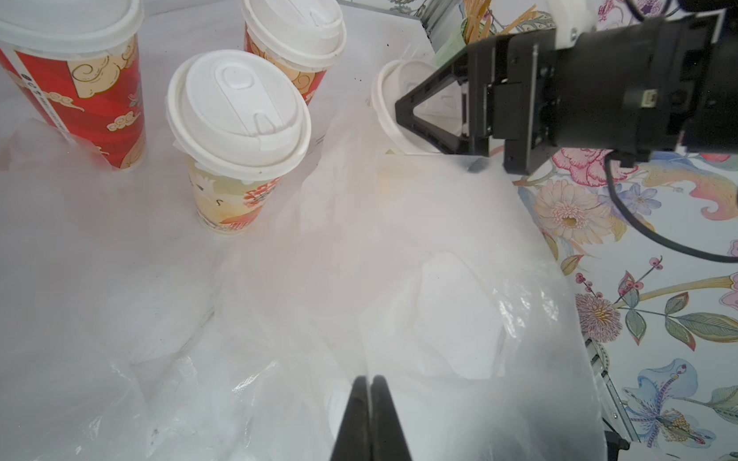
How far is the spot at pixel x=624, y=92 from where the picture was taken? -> Its depth is about 12.9 cm.
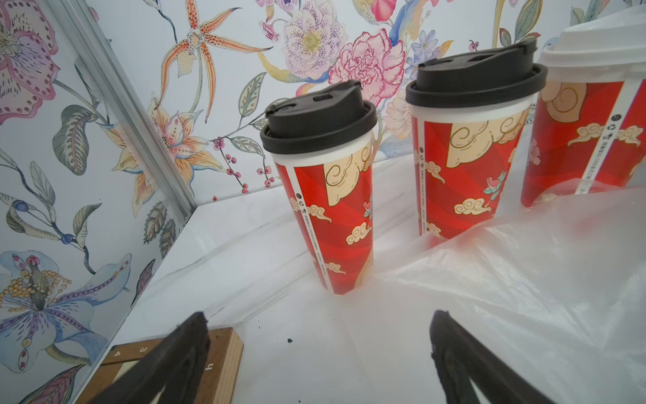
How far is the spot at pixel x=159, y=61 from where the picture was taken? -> Its depth is about 40.3 cm.
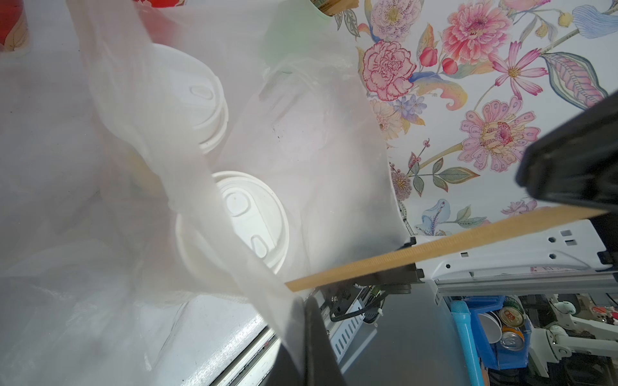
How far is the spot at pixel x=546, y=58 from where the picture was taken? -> Its depth is about 41.7 cm.
